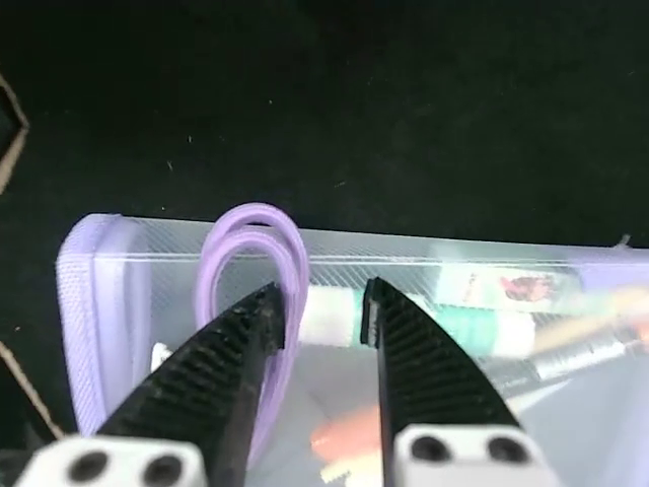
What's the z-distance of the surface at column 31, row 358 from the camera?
around 16.9 cm
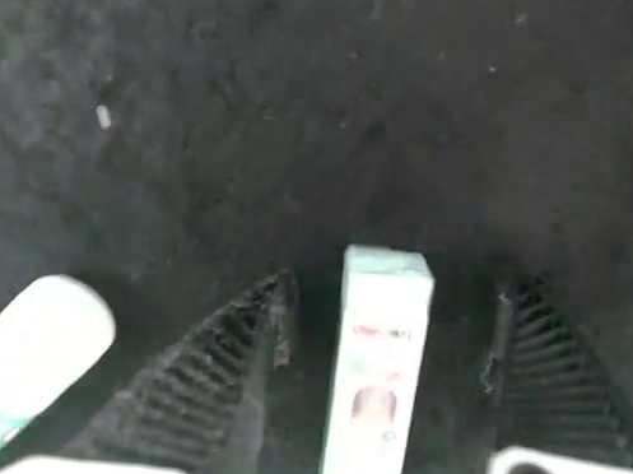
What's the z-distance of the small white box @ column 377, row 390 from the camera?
around 12.5 cm
